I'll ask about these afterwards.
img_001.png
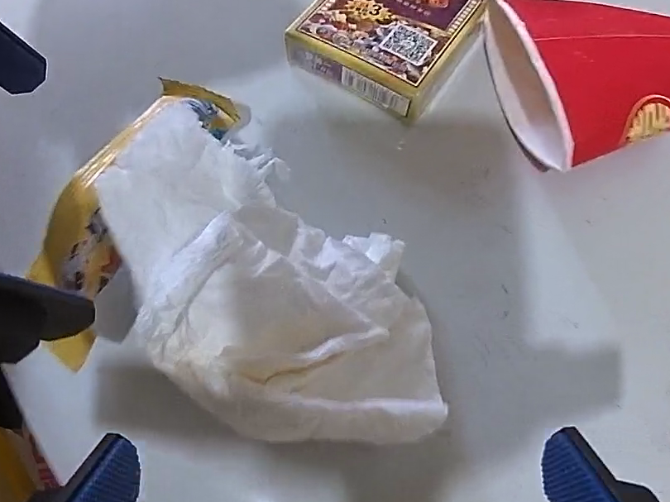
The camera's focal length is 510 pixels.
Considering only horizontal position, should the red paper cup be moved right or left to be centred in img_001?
Left.

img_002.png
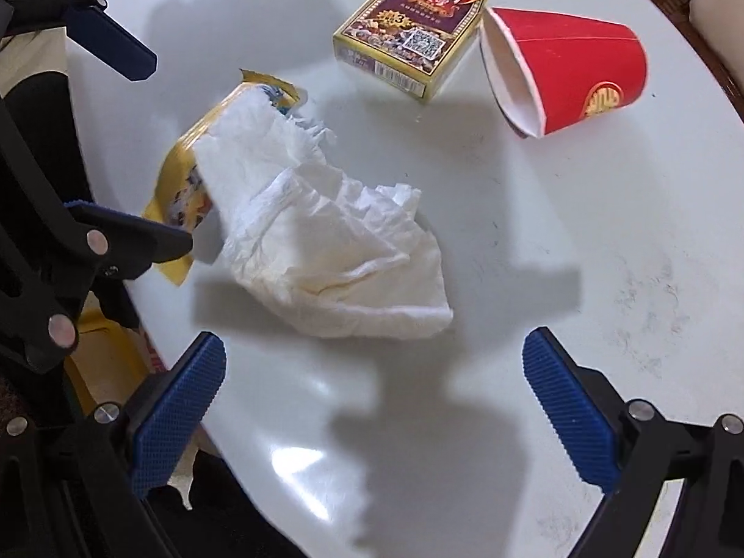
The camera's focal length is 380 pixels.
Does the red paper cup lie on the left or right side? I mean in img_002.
Right.

